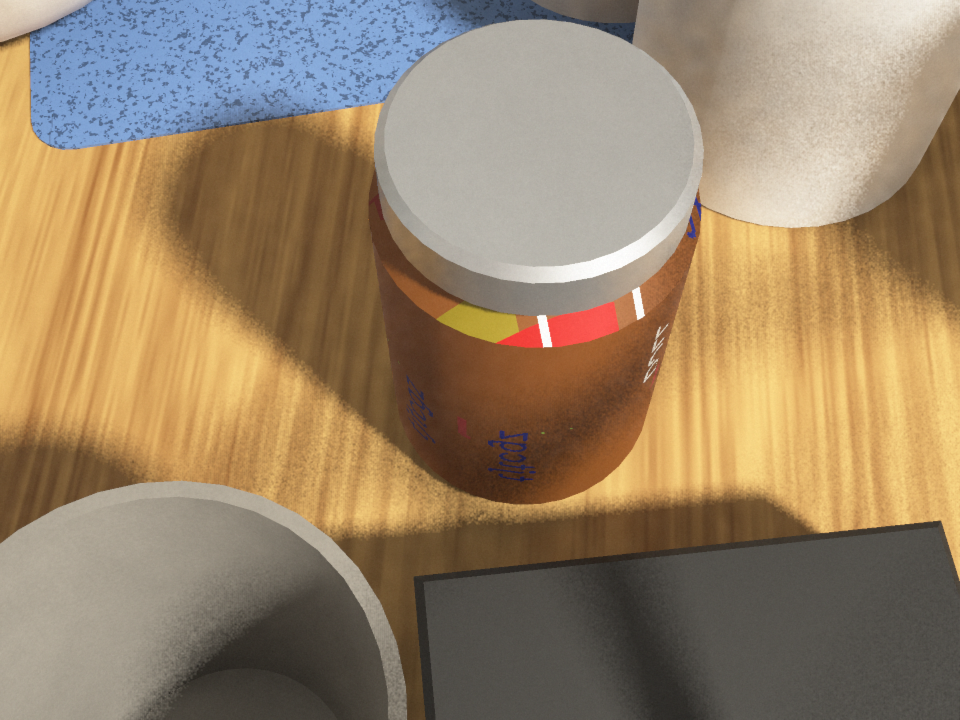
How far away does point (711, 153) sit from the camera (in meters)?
0.31

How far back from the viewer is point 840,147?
0.960 ft

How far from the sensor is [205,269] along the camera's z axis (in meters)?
0.32

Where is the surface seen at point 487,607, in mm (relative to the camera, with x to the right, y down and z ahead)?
(1, 49, 232)

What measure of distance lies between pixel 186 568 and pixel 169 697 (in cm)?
5.3

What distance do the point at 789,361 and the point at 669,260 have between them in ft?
0.34

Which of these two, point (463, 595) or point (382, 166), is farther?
point (463, 595)

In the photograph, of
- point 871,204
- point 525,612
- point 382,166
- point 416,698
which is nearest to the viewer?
point 382,166

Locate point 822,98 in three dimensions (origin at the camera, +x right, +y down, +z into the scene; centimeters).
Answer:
(8.1, -6.2, 27.7)

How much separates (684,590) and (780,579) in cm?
2.0

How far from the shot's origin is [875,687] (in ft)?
0.73

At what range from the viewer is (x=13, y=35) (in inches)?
12.90

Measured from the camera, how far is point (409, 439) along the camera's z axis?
28.8 centimetres

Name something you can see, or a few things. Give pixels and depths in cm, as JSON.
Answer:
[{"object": "jar", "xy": [532, 251], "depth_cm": 19.6}]

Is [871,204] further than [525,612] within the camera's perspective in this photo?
Yes

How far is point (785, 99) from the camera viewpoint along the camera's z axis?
0.918 feet

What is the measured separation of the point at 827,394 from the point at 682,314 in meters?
0.04

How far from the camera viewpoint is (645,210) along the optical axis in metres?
0.20
